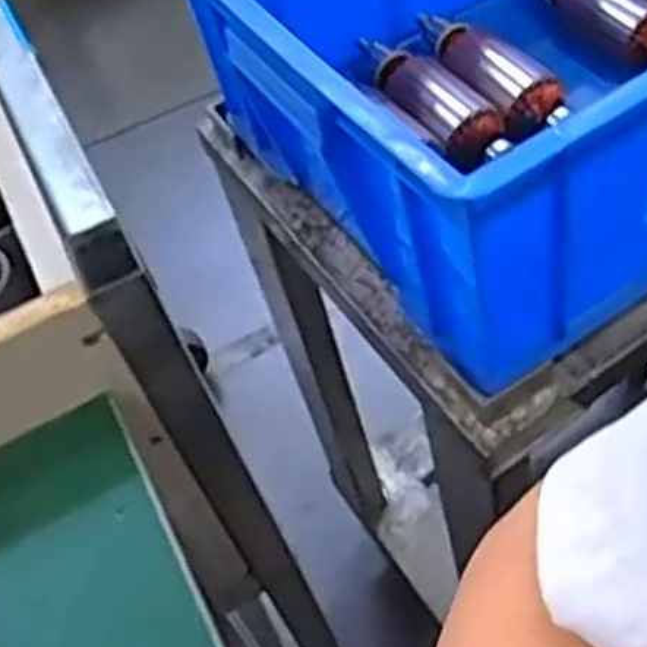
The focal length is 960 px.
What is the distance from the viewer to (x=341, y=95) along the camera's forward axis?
1.580ft

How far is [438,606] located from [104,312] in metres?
0.702

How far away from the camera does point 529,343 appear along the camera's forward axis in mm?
548

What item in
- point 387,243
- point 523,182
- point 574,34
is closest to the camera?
point 523,182

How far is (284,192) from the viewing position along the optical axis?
2.306ft

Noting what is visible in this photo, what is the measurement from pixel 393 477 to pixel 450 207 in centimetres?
77.2

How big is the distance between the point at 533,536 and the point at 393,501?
911 mm

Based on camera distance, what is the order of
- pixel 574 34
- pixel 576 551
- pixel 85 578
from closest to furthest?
1. pixel 576 551
2. pixel 85 578
3. pixel 574 34

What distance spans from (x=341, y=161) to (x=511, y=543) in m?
0.291

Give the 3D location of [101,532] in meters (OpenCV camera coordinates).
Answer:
(-0.104, 0.099, 0.503)

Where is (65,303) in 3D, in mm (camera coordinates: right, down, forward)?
(-124, -12, 502)

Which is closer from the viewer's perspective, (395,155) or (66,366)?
(395,155)

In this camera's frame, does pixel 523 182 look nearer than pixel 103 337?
Yes

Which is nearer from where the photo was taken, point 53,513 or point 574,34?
point 53,513

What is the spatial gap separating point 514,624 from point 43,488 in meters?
0.332

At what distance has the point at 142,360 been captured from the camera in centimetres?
54.5

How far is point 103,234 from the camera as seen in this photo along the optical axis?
0.537 metres

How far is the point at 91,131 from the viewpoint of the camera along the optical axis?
93.55 inches

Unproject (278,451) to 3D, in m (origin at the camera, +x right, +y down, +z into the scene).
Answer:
(-0.057, 0.180, 1.441)

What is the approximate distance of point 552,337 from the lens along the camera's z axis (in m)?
0.552

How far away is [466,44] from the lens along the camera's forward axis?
68.8 centimetres

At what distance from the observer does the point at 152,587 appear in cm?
47.7
